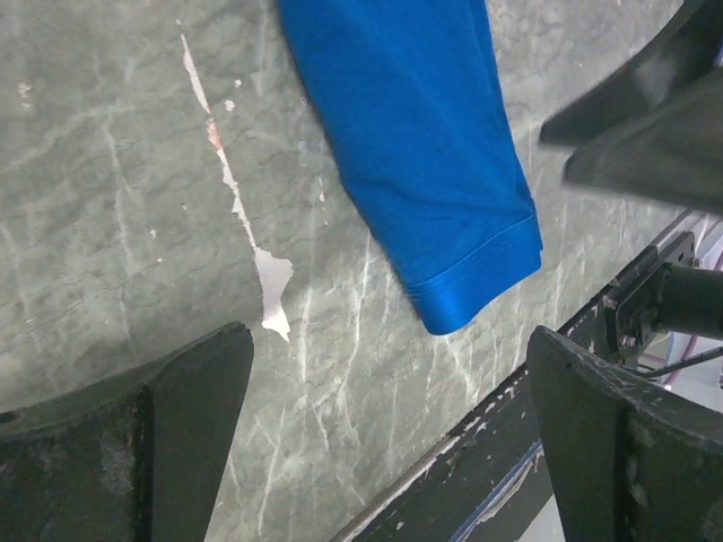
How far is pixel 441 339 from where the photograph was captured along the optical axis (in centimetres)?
26.4

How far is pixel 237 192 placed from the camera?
0.604ft

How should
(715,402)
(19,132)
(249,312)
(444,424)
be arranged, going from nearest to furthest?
(19,132) < (249,312) < (444,424) < (715,402)

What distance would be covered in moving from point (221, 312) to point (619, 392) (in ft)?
0.46

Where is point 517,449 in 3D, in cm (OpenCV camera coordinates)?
(10.8, 12.3, 32.5)

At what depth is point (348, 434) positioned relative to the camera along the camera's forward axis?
0.755ft

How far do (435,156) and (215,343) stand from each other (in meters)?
0.13

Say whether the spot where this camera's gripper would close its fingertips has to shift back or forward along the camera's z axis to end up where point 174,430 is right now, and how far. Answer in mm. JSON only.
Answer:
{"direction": "back", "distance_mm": 46}

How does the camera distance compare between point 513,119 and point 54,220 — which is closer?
point 54,220

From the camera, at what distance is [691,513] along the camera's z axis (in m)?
0.06

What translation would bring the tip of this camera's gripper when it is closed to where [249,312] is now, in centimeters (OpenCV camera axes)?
(-5.1, -0.3, 4.3)

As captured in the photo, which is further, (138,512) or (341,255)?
(341,255)

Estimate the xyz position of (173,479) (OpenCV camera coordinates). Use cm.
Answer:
(-3.8, 4.3, 10.3)

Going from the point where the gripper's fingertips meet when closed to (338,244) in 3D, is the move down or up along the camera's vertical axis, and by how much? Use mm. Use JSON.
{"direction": "up", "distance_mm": 30}

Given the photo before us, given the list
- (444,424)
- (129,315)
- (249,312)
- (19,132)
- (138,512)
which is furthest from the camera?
(444,424)

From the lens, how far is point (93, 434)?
7.8cm

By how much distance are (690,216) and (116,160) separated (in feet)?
1.84

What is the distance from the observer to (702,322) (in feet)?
1.32

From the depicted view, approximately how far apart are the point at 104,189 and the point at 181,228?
2.6 centimetres

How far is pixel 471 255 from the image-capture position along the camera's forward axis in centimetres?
23.0

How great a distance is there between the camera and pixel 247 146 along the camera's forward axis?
185 mm

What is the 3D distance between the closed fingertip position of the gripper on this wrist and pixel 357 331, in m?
0.08

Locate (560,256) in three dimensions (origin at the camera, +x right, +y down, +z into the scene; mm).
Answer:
(143, -10, 337)

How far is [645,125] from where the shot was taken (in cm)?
17.7

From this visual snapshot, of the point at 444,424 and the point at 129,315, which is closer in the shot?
the point at 129,315

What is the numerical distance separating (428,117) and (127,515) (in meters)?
0.18

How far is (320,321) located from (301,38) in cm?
11.2
